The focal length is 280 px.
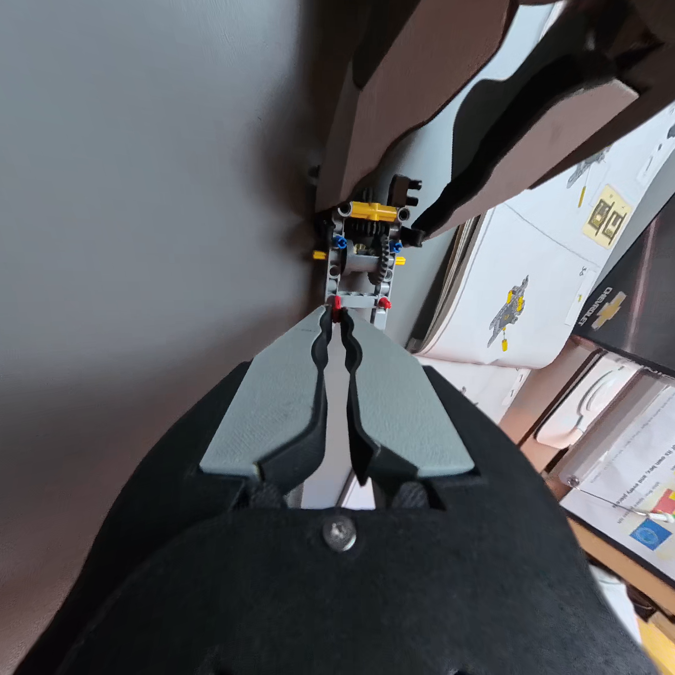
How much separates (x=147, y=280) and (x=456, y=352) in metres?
0.215

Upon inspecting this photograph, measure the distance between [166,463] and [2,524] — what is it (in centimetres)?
18.7

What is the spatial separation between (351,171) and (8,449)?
0.210 meters

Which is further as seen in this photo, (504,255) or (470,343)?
(470,343)

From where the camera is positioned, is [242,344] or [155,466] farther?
[242,344]

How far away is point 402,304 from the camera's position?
0.205 meters

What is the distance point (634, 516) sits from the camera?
33.3 cm

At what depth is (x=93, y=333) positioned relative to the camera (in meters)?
0.134

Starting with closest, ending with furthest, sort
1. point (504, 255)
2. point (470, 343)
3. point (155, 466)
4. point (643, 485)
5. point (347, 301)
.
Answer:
point (155, 466) < point (347, 301) < point (504, 255) < point (470, 343) < point (643, 485)

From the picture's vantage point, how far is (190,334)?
0.501 feet

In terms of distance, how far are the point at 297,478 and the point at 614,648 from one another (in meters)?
0.059

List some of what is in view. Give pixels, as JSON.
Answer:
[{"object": "red pin", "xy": [336, 310]}]

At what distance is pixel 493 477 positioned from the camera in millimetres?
63

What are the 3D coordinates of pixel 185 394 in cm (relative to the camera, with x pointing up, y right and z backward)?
(-3.4, -9.0, -16.7)

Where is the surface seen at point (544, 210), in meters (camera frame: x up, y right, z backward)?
(0.096, 0.156, -0.214)

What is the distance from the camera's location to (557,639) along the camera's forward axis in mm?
39

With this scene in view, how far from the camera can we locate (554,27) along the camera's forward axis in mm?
100

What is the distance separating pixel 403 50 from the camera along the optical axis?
0.255 ft
